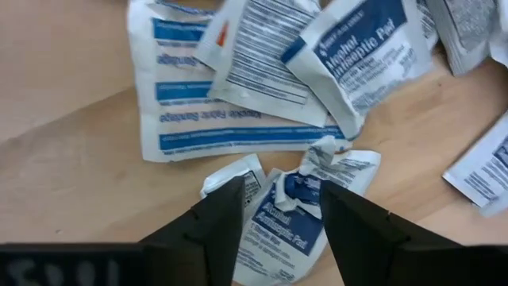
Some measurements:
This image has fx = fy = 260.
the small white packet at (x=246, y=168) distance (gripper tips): 17 mm
